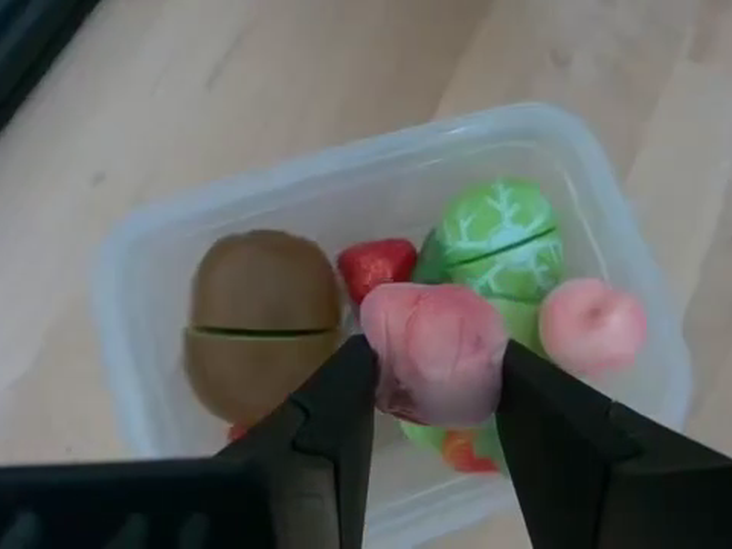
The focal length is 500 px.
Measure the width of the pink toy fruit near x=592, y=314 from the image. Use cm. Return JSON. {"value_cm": 3.3}
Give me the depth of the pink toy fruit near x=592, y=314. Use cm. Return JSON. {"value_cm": 15.8}
